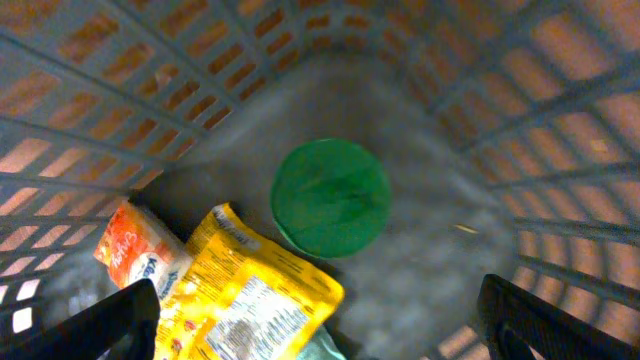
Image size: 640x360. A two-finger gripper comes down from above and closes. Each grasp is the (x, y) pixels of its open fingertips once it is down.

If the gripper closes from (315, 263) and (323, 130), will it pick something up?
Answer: Yes

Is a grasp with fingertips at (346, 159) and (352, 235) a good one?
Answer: No

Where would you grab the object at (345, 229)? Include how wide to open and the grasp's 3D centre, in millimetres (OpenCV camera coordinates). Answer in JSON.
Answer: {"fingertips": [[325, 130], [340, 264]], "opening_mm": 90, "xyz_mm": [8, 11, 218]}

